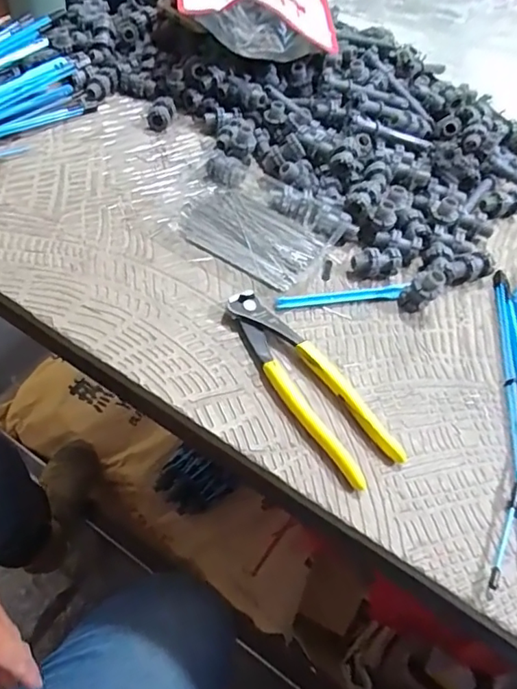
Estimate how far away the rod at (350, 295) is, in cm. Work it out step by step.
Edges: (274, 305), (406, 290)
Physical size across the line of sight ~ 10.9 cm
Size in pixels = sqrt((406 - 274)**2 + (305 - 290)**2) = 133 px
Focal length ~ 530 px
Depth = focal length * physical size / size in pixels = 530 * 10.9 / 133 = 43.4 cm
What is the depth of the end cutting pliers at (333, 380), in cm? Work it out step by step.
Edges: (249, 290), (390, 461)
Physical size across the line of sight ~ 16.0 cm
Size in pixels = sqrt((390 - 249)**2 + (461 - 290)**2) = 222 px
Depth = focal length * physical size / size in pixels = 530 * 16.0 / 222 = 38.2 cm
